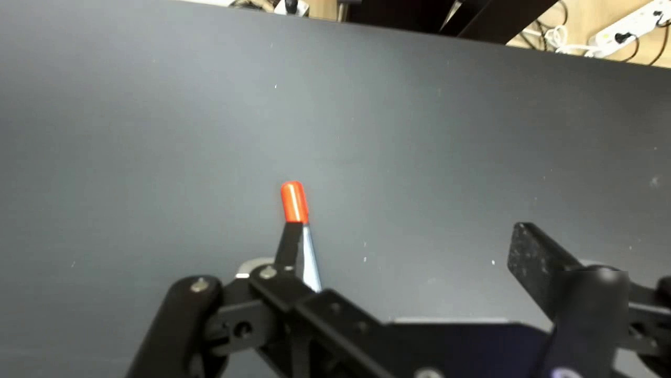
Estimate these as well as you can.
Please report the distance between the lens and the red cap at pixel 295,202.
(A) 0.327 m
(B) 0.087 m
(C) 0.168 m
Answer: A
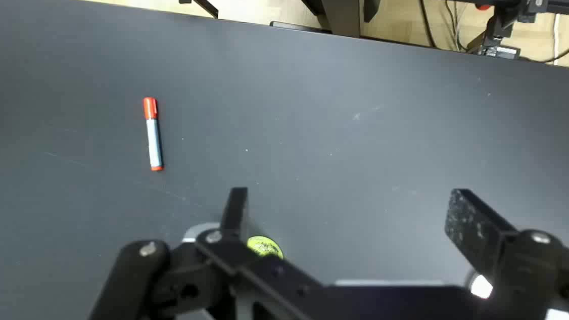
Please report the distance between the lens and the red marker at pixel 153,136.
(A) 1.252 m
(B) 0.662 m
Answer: B
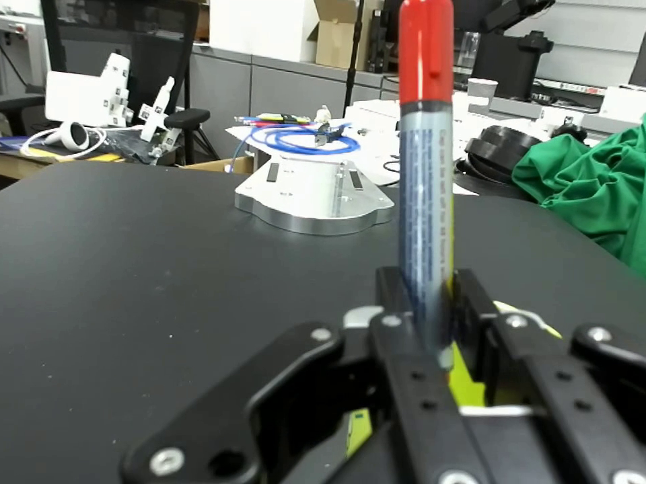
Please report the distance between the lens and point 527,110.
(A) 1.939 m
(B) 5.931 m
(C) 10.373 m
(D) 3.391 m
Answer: A
